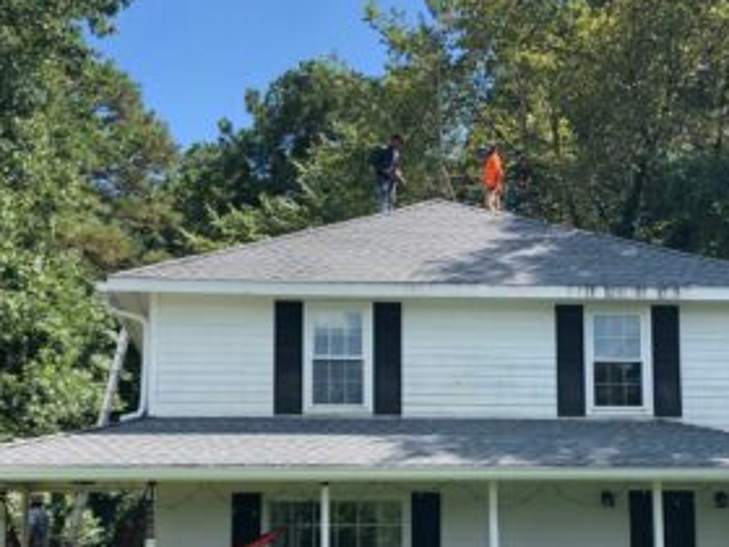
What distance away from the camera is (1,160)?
25104 mm

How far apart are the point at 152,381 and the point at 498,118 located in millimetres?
16019

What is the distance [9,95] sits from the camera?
2561 centimetres

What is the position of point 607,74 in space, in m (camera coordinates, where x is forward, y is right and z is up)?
(25.17, 5.13, 4.16)

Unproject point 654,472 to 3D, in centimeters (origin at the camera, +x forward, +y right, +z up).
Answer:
(1248, 313, -214)

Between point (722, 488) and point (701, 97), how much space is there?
1375 centimetres

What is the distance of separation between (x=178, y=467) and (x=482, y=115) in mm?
18874

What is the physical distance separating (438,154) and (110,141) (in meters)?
11.8

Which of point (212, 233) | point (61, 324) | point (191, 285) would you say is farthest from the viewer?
point (212, 233)

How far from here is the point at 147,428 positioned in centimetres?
1425

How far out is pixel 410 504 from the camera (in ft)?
46.3

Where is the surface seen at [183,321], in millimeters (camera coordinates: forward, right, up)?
(14979, -2268, -618)

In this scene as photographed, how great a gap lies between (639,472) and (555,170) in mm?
15407

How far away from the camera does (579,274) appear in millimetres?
15616

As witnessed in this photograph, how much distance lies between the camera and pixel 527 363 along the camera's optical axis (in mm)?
15198

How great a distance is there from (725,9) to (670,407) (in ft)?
42.3

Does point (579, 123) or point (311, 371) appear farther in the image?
point (579, 123)

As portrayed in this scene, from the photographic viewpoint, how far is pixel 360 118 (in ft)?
108

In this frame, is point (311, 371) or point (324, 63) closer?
point (311, 371)

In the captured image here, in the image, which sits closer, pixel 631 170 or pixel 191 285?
pixel 191 285

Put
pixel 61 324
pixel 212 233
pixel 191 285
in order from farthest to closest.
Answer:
pixel 212 233 > pixel 61 324 > pixel 191 285

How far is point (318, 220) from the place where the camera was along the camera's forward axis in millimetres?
32449

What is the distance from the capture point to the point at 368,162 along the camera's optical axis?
101 ft
